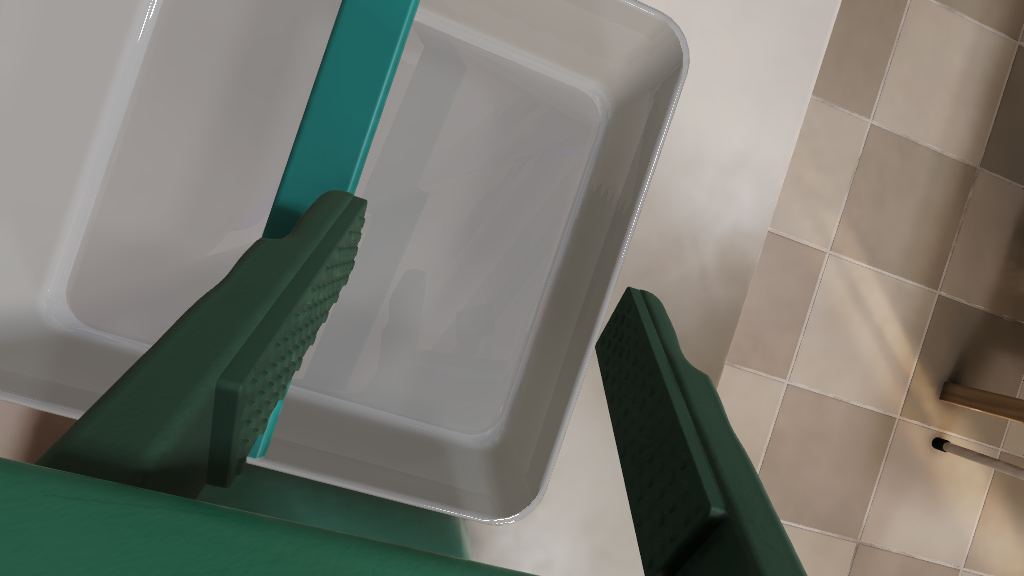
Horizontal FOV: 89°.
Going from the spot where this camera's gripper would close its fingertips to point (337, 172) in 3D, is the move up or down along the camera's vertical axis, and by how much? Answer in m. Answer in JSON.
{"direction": "up", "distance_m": 0.028}

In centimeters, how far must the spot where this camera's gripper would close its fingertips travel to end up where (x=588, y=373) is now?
10.7

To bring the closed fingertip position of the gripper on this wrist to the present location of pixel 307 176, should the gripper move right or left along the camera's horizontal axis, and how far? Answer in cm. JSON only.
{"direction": "left", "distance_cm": 5.3}

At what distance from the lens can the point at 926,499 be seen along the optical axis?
4.015 ft

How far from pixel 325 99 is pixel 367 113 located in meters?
0.012

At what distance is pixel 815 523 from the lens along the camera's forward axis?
46.42 inches

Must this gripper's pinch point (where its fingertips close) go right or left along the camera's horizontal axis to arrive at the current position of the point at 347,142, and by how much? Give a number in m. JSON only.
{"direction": "left", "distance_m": 0.041}

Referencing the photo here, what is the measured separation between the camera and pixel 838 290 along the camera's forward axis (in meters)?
1.157

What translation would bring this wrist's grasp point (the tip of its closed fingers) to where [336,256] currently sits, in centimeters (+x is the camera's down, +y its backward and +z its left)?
(-0.1, 3.8, 3.1)

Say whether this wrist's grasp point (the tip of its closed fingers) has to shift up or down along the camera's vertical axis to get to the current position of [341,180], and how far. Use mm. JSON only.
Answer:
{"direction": "up", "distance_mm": 25}

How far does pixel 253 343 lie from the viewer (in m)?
0.077

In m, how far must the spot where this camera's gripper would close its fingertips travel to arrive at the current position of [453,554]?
0.110

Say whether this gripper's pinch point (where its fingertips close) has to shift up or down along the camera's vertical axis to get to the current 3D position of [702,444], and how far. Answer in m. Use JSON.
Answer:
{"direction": "down", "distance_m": 0.034}

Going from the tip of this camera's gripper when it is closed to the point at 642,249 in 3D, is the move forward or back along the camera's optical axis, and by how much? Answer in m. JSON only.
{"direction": "forward", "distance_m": 0.090}

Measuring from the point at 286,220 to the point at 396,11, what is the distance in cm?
6.8

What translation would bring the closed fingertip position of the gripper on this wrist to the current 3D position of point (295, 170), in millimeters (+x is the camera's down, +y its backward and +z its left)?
(-28, -3, 56)

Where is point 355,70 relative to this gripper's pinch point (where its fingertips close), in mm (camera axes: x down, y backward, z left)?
(-57, -4, 39)

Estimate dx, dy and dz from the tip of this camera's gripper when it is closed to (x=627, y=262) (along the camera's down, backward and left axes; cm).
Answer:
(-0.6, -8.9, -5.8)

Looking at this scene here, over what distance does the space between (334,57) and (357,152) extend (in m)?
0.027

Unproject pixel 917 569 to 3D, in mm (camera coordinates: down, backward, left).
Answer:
(662, -1230, -953)
